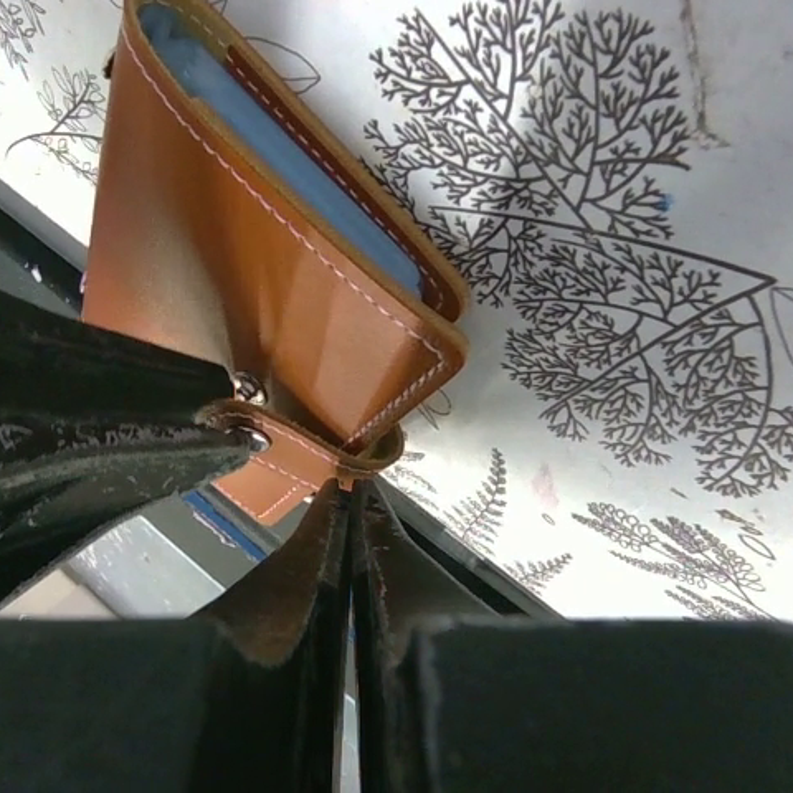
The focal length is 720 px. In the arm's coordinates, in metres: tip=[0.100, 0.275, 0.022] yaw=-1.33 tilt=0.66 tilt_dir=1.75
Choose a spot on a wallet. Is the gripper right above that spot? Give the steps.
Wallet: pixel (263, 265)
Where the gripper would land: (402, 437)
Offset right in the picture ≈ -0.019 m
Offset up in the picture ≈ 0.049 m
Picture right, in the arm's axes = (cos(yaw), sin(yaw)) = (cos(-1.33), sin(-1.33)) = (0.238, -0.971)
Picture up, in the arm's axes = (-sin(yaw), cos(yaw)) = (0.971, 0.238)
Move = offset right · picture right + offset up · picture up = -0.019 · (0.238, -0.971) + 0.049 · (0.971, 0.238) = (0.043, 0.030) m
New position = tip + move = (0.100, 0.275) + (0.043, 0.030) = (0.143, 0.305) m
Length of the move = √(0.043² + 0.030²) = 0.052 m
Lined up (within 0.02 m)? 0.052 ≥ 0.02, so no
